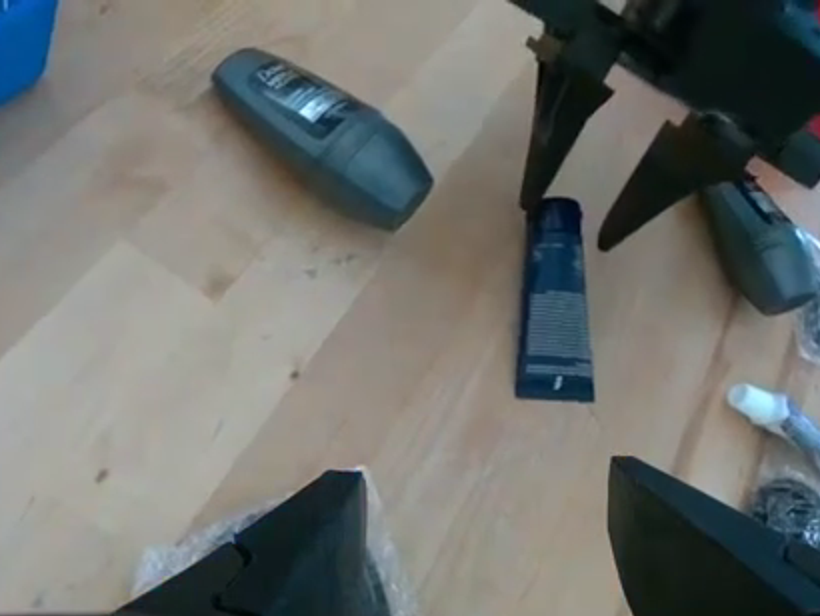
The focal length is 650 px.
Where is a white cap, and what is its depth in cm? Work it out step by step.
Position in the image: (753, 401)
Opposite edges: (726, 396), (787, 415)
Apparent size = √((787 − 726)² + (415 − 396)²) = 64 px
True size ≈ 3.4 cm
Depth = focal length × true size ÷ apparent size = 650 × 3.4 ÷ 64 = 34.5 cm
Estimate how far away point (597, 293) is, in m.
0.362
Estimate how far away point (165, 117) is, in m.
0.295
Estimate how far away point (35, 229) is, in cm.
26.0
